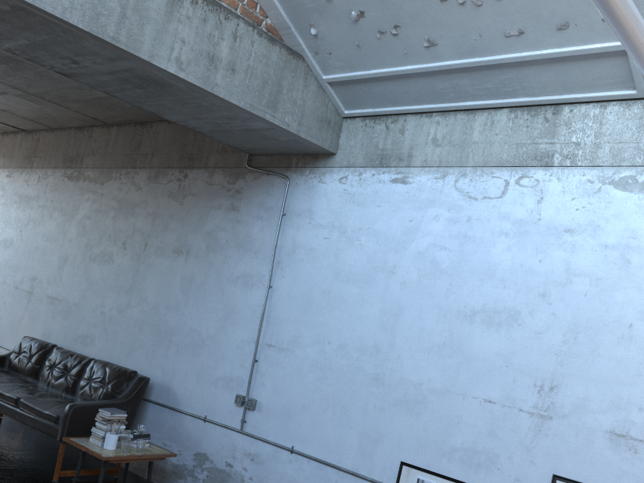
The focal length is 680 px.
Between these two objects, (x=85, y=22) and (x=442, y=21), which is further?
(x=442, y=21)

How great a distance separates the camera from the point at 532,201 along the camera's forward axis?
197 inches

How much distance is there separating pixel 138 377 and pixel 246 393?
54.8 inches

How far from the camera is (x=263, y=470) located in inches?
237

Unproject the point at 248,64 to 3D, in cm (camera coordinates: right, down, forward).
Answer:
(-58, -139, 530)

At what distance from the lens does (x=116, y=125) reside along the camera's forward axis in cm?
860

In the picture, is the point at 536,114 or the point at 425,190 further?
the point at 425,190

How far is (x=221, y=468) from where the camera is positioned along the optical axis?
6.33m

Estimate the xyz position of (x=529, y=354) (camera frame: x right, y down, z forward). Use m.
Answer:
(1.44, 0.79, 4.79)

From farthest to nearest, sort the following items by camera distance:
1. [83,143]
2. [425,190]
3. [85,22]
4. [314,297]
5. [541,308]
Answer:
[83,143], [314,297], [425,190], [541,308], [85,22]

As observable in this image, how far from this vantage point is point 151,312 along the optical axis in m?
7.42

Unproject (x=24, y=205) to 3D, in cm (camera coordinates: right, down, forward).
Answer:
(-429, -52, 967)

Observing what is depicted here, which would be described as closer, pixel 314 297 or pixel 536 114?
pixel 536 114

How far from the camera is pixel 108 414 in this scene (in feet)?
20.1

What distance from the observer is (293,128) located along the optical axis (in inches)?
227

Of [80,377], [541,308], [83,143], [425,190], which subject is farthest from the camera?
[83,143]

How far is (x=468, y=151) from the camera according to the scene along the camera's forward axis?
5404mm

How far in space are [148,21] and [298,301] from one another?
276cm

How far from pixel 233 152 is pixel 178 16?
245 centimetres

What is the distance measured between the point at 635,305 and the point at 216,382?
3836 mm

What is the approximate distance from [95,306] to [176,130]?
2.32 m

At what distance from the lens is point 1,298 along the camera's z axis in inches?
376

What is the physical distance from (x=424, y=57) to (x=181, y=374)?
12.9 ft
